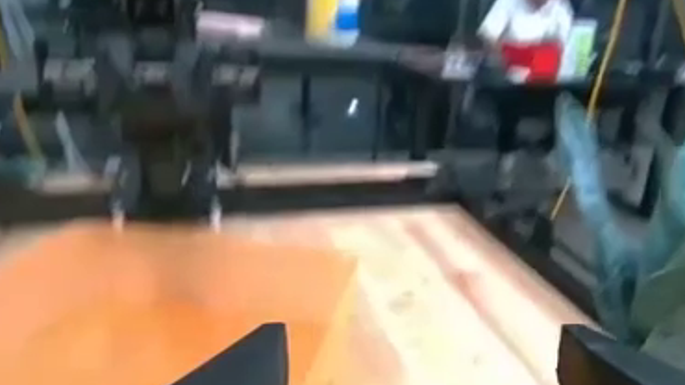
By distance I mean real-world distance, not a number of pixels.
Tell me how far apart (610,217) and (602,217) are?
0.040 feet

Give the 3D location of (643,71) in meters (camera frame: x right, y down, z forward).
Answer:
(1.550, -0.620, 3.064)

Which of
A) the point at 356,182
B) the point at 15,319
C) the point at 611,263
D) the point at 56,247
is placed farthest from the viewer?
the point at 356,182

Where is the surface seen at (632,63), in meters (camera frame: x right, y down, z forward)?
(1.572, -0.693, 3.234)

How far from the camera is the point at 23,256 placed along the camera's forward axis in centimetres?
45.9

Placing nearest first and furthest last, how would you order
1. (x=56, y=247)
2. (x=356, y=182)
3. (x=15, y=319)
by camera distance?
(x=15, y=319) → (x=56, y=247) → (x=356, y=182)

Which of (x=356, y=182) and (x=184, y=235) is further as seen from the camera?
(x=356, y=182)

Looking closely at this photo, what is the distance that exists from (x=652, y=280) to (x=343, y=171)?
65.3 cm

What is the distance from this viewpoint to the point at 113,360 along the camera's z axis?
44.3 cm

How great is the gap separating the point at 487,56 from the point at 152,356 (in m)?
2.559

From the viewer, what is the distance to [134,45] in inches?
20.31

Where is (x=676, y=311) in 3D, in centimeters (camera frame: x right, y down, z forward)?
(14.2, 5.1, 24.4)

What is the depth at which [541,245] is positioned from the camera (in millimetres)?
653

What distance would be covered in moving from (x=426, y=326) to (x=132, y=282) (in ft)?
0.847

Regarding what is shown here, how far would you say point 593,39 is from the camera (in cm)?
262.8

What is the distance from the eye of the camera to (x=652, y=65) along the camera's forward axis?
124.28 inches

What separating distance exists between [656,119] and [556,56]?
1.115 meters

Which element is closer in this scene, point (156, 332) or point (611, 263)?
point (611, 263)

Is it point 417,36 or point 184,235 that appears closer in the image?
point 184,235

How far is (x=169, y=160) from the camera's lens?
704mm

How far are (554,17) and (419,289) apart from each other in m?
2.601

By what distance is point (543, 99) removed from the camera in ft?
9.919

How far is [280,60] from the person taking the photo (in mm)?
1264
